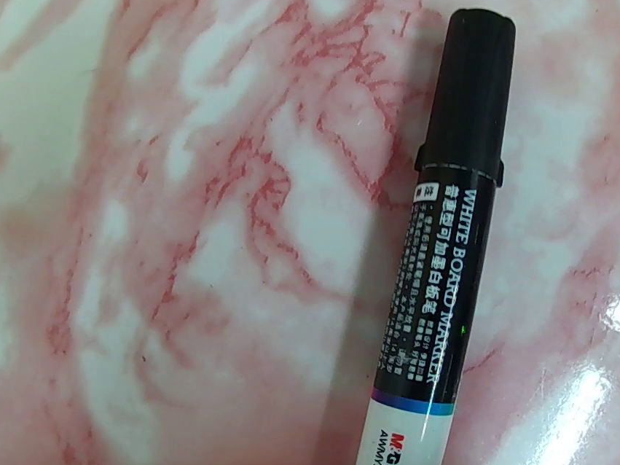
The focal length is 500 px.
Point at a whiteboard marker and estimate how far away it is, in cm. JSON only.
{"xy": [409, 416], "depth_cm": 8.3}
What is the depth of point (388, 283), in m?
0.099
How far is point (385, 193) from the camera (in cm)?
10.0
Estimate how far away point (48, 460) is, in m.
0.087
